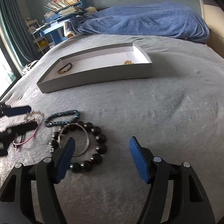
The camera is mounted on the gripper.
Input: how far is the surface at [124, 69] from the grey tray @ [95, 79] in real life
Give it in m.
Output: 0.068 m.
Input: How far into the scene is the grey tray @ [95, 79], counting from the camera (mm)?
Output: 226 mm.
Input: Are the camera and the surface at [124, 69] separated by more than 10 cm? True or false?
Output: True.
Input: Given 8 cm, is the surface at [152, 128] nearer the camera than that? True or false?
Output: False.
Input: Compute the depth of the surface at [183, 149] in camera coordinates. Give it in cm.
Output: 11.4 cm.
